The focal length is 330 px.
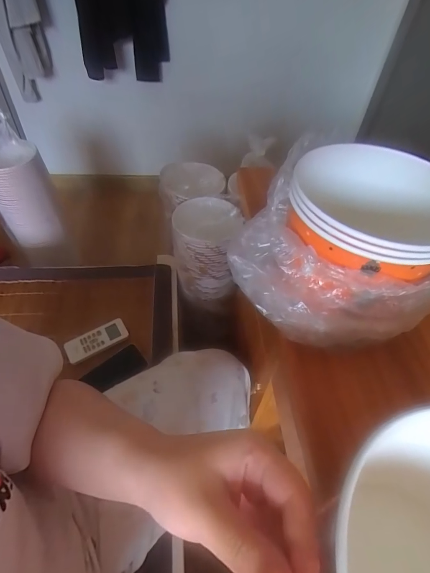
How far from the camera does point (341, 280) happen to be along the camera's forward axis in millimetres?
286

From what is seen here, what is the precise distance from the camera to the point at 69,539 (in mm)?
353

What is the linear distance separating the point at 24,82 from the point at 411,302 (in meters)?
1.795

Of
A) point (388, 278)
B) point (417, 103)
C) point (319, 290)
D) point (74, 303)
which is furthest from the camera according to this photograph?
point (417, 103)

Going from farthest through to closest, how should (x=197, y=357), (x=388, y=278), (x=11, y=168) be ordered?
(x=11, y=168) > (x=197, y=357) > (x=388, y=278)

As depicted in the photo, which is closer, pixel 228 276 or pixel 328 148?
pixel 328 148

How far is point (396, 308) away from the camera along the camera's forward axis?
0.309 m

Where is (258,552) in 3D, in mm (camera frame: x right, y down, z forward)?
(20, 121, 149)

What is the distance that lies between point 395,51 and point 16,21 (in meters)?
1.393

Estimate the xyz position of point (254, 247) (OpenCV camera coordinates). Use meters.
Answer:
(0.043, -0.042, 0.359)

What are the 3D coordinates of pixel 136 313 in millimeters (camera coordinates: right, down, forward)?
(-183, 63, 768)

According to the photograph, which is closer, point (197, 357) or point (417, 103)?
point (197, 357)

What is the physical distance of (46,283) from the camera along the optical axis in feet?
2.689

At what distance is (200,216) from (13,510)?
64.7 cm

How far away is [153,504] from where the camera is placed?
0.194 metres

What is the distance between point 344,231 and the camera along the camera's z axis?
0.862 feet

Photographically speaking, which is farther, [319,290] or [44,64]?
[44,64]

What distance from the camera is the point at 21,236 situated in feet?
3.471

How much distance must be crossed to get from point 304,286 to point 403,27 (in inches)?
51.74

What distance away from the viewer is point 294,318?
0.326m

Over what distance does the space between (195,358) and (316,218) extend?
39.2cm

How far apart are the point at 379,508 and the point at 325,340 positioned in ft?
0.470

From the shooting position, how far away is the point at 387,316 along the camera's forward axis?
314 millimetres
